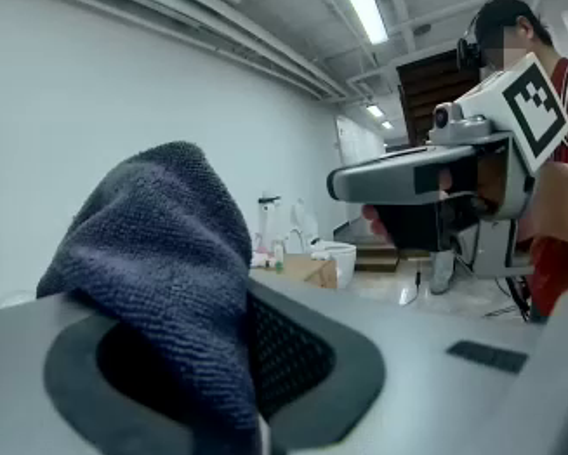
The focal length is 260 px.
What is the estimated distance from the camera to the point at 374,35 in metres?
2.143

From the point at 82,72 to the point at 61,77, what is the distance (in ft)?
0.467

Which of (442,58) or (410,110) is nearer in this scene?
(442,58)

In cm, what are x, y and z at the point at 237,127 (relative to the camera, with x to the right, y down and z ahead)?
(-41.5, -92.5, 229.7)

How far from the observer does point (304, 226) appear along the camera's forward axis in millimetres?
3175

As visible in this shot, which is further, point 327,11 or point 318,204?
point 318,204

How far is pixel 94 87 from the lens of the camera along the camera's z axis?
110.1 centimetres

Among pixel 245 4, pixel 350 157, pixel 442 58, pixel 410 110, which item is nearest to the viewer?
pixel 245 4

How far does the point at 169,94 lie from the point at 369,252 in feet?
10.403

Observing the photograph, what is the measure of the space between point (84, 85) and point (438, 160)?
1.679 meters

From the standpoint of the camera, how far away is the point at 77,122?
3.448 ft

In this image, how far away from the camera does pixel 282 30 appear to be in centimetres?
235.7

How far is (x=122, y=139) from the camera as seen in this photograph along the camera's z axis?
51.83 inches

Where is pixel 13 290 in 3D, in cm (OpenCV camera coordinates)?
(-121.9, 41.8, 86.2)

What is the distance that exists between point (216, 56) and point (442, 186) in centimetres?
250.8

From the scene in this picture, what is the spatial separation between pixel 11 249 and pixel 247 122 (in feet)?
7.294

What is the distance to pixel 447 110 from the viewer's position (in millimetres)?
196

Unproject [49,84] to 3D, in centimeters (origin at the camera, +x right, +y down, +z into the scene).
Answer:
(-122.5, -69.8, 86.4)

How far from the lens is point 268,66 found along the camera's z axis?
256.3cm

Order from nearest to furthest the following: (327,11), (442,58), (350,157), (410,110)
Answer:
(327,11) < (442,58) < (410,110) < (350,157)

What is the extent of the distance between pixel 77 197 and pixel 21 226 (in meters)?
0.333

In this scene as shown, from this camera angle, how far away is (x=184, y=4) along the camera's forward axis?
1.227 meters

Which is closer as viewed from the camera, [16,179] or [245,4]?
[16,179]
